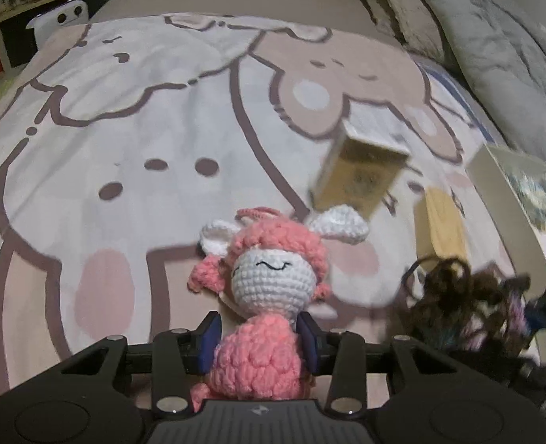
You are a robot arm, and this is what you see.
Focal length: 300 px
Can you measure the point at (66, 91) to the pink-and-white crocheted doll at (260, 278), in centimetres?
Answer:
33.2
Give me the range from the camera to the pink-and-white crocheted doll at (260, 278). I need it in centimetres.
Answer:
13.2
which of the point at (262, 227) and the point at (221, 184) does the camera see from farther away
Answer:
point at (221, 184)
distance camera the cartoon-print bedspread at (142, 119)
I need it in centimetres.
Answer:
25.9
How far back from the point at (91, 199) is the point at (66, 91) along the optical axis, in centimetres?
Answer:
7.0
